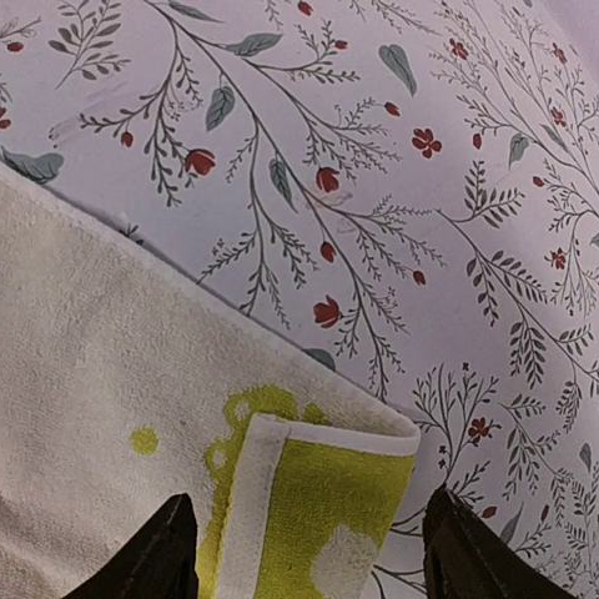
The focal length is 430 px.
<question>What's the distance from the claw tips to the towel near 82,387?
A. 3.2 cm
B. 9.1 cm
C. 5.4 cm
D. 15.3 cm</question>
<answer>B</answer>
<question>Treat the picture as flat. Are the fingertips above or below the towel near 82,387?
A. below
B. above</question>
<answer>A</answer>
